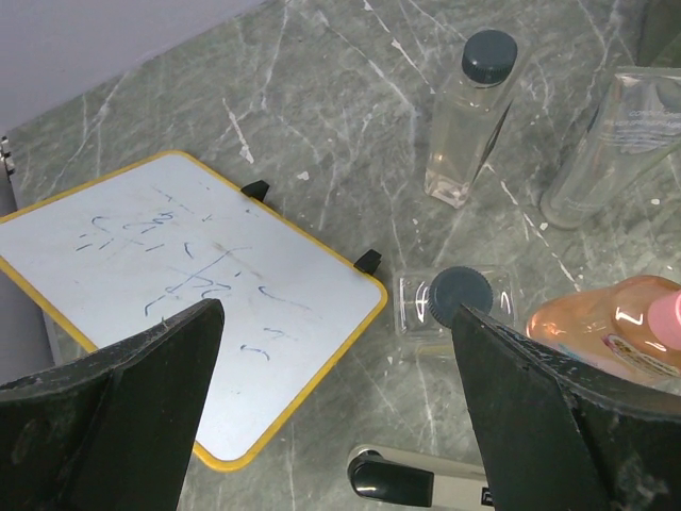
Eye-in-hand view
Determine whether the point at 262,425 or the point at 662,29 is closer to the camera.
point at 262,425
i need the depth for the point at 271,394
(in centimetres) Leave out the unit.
29.8
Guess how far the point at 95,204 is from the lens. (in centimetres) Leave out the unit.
38.6
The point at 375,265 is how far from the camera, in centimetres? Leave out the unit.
40.4
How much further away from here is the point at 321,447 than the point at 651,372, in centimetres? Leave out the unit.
14.9
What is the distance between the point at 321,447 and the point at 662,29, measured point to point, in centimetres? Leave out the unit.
54.3
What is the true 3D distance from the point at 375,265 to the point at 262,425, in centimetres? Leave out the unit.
18.3
